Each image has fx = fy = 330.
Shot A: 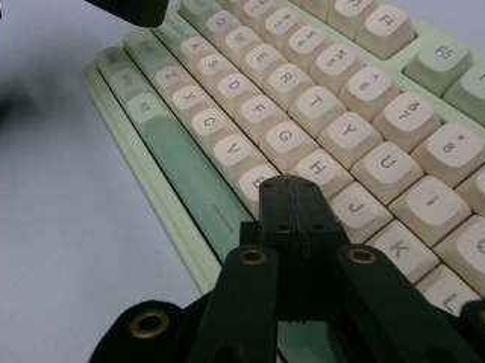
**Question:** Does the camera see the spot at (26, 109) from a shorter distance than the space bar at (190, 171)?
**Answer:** no

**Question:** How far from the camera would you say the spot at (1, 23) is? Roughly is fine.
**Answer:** 0.29 meters

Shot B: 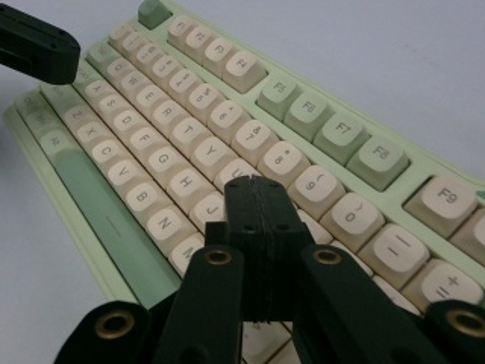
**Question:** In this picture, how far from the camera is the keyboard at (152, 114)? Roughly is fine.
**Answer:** 0.18 meters

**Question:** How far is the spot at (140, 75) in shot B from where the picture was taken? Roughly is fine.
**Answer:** 0.19 meters

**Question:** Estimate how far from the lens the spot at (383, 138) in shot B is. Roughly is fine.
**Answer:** 0.14 meters

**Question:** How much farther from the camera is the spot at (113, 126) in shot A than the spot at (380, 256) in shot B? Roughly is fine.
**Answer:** 0.04 meters

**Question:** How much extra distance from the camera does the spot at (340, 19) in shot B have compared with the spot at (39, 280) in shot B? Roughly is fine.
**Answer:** 0.08 meters

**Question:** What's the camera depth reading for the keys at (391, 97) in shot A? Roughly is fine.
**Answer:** 0.12 meters

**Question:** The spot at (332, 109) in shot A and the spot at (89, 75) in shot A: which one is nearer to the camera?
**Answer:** the spot at (332, 109) in shot A

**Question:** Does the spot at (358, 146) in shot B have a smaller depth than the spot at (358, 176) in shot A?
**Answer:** no

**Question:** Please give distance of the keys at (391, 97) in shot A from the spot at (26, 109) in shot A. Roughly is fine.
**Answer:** 0.22 meters

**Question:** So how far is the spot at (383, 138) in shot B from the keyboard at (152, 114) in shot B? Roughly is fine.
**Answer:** 0.12 meters

